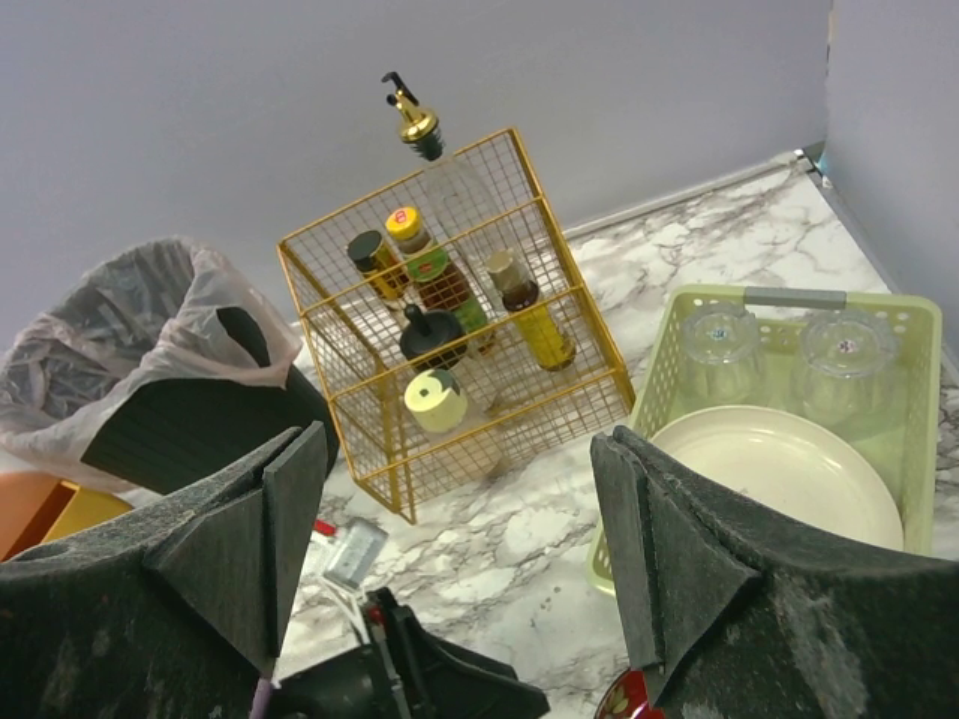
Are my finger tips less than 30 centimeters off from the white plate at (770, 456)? No.
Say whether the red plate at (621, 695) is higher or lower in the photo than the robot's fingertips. In the photo, the red plate at (621, 695) appears lower than the robot's fingertips.
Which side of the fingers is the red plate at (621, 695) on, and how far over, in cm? 11 centimeters to the right, roughly.
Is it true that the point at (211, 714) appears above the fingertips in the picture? No.
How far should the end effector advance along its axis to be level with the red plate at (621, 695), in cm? About 1 centimeter, forward only.
